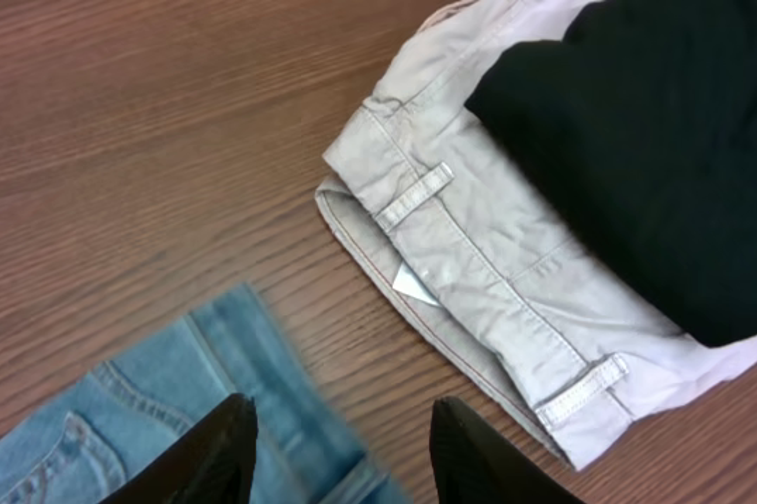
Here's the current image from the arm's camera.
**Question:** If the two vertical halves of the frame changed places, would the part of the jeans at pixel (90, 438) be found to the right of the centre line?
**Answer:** yes

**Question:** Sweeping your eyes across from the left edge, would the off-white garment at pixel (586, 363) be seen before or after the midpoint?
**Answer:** after

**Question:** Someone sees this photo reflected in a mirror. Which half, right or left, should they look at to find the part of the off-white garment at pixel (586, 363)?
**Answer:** left

